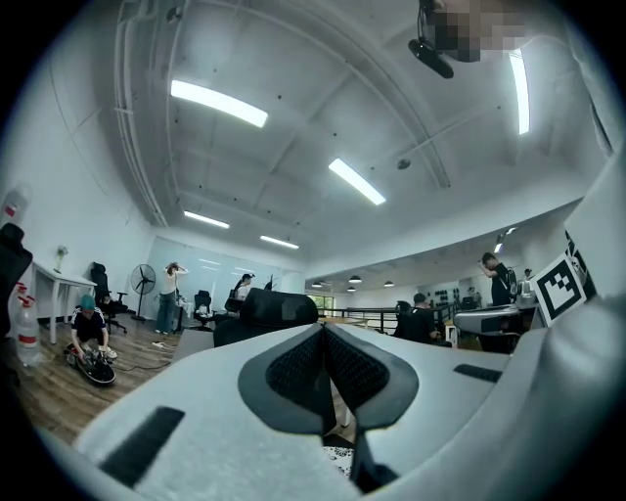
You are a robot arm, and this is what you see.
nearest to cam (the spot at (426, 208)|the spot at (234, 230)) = spot at (426, 208)
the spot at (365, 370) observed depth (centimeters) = 6
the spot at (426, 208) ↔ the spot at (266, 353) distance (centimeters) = 344
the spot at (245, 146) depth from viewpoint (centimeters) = 204
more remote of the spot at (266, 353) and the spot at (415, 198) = spot at (415, 198)
